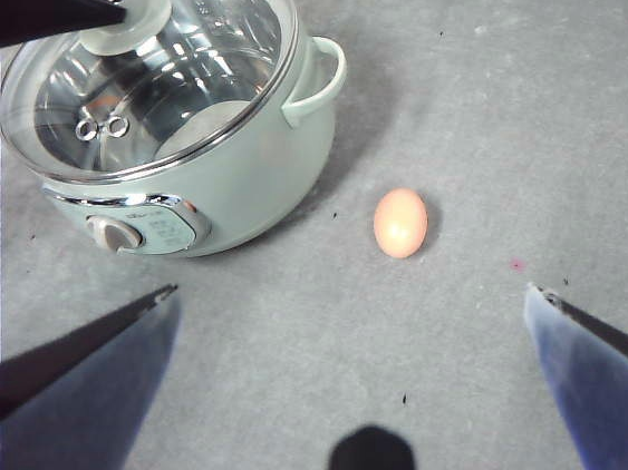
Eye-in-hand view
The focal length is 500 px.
To move the lid onto the spot of the egg seen at (399, 214) by the shortest path, which way does it go in the image, left or right?
Right
Approaching the egg seen at (399, 214) to sweep it over to the knob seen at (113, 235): come at it from the right or left, in camera terms?
Right
Which side of the lid would you tap to send it toward the middle of the picture, left or right?
Left
If the robot shifts sideways to the camera's right, does it go toward or away from the knob?
Away from
